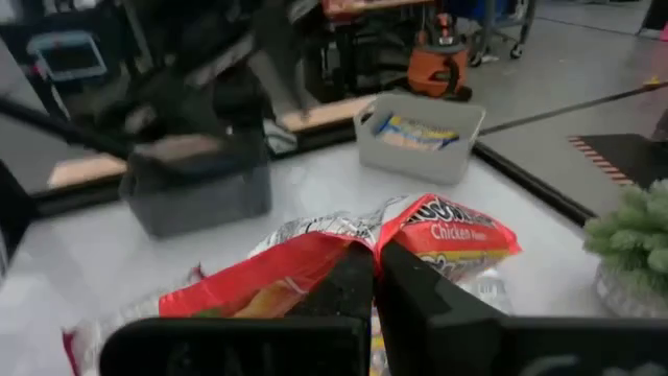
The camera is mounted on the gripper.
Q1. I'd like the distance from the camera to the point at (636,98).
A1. roughly 263.6 cm

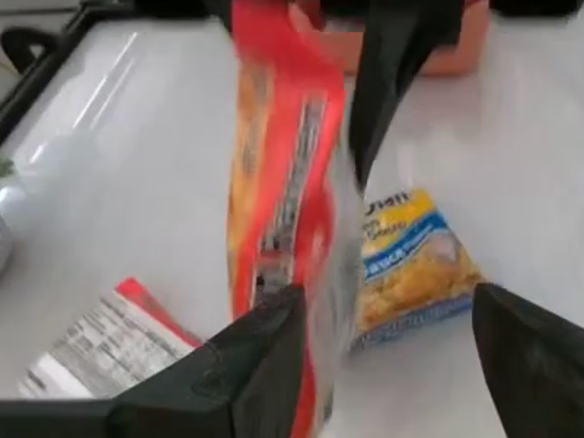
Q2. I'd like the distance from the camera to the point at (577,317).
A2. roughly 27.7 cm

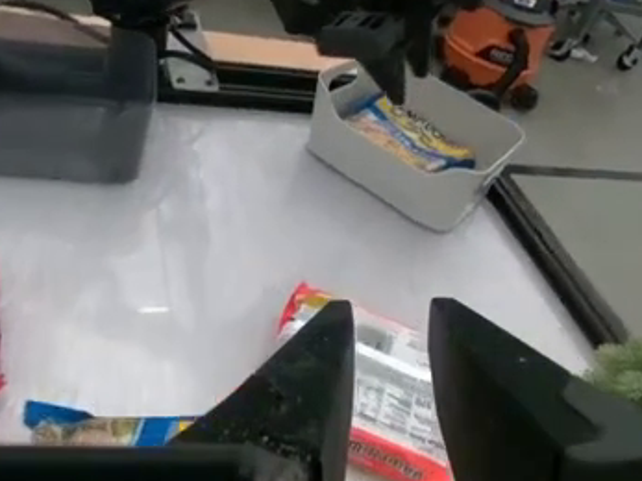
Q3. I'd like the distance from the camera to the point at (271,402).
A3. roughly 6.7 cm

